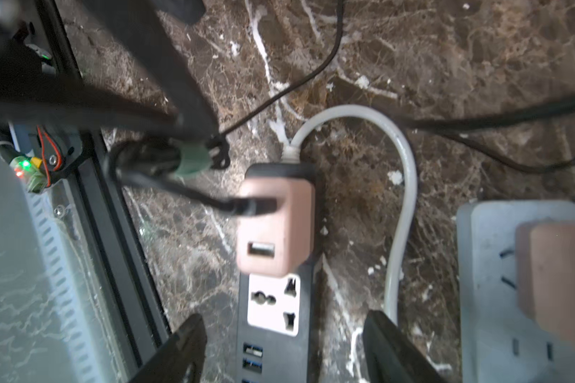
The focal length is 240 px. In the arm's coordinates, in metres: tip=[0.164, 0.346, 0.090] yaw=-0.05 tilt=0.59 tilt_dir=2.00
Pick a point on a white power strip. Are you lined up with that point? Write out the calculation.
White power strip: at (274, 298)
Going straight down, the gripper lands at: (311, 284)
Offset right in the picture ≈ -0.025 m
Offset up in the picture ≈ -0.012 m
Picture right, in the arm's axes = (cos(yaw), sin(yaw)) = (cos(-0.05), sin(-0.05)) = (0.999, -0.050)
Picture up, in the arm's axes = (-sin(yaw), cos(yaw)) = (0.050, 0.999)
Move = offset right * picture right + offset up * picture up = -0.025 * (0.999, -0.050) + (-0.012) * (0.050, 0.999) = (-0.026, -0.011) m
Goal = tip + move = (0.164, 0.346) + (-0.026, -0.011) = (0.138, 0.335) m
Length of the move = sqrt((-0.026)^2 + (-0.011)^2) = 0.028 m
Lined up (within 0.02 m)? 0.028 >= 0.02, so no
